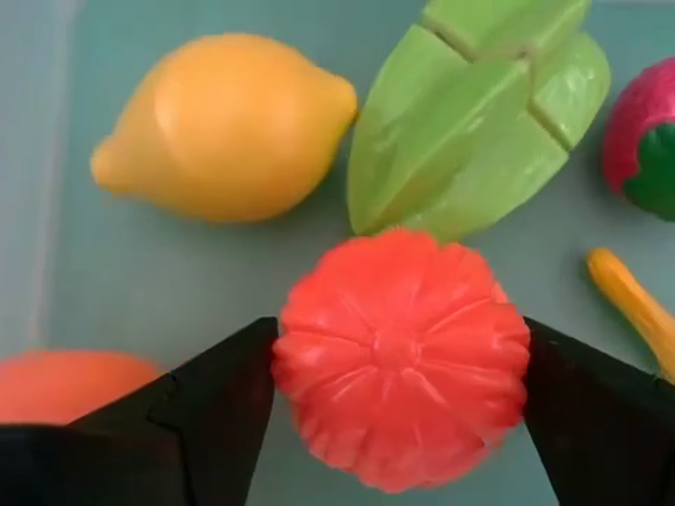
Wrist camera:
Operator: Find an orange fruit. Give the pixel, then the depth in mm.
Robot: (41, 387), 76 mm
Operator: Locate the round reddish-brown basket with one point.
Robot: No round reddish-brown basket in this image.
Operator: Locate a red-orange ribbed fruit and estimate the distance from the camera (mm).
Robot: (398, 359), 81 mm
